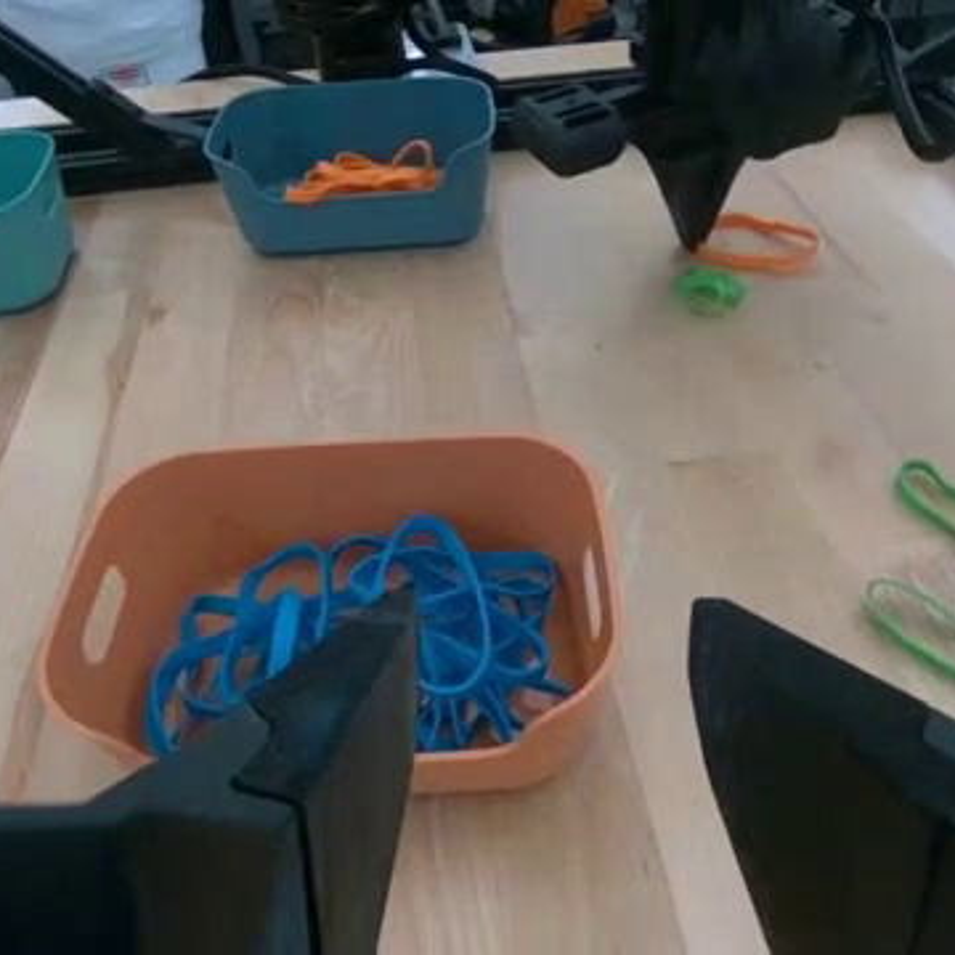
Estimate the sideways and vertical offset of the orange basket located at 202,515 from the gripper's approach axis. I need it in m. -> Left 0.105 m, then down 0.058 m
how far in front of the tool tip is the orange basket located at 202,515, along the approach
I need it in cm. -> 17.2 cm
